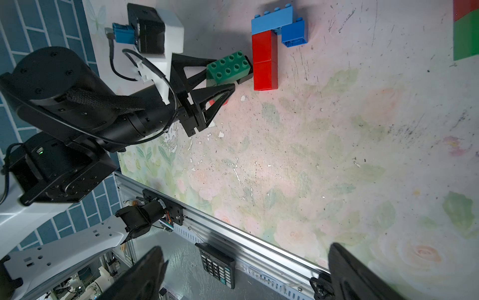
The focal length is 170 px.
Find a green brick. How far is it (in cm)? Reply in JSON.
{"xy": [230, 68], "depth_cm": 27.0}
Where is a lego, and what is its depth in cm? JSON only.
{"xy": [295, 30], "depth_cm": 23.8}
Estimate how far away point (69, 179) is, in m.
0.218
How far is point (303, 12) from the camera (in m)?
0.254
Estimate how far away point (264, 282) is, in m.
0.445
